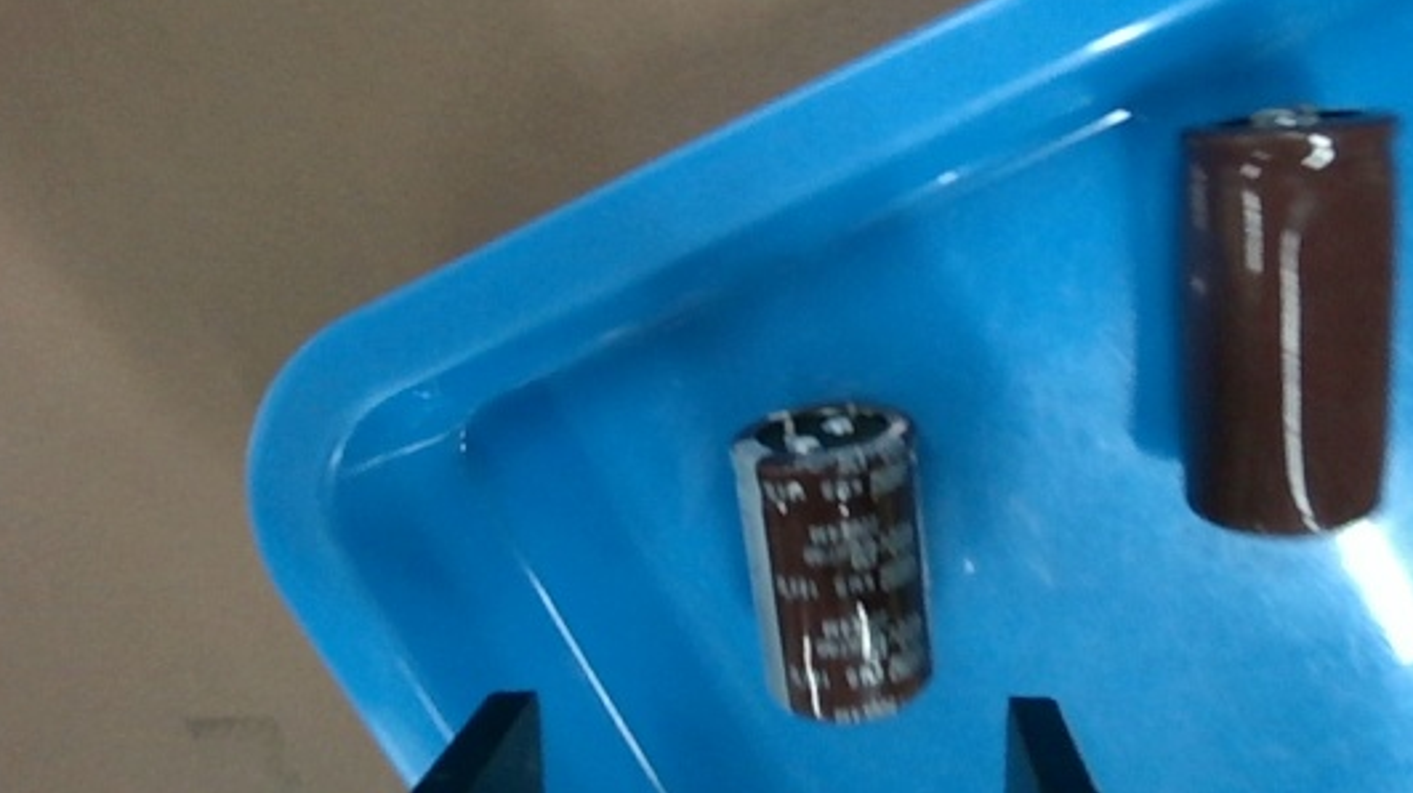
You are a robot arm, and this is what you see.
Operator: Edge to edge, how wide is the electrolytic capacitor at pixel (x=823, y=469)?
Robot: 2.7 cm
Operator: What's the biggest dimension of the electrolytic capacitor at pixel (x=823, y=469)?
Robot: 5.1 cm
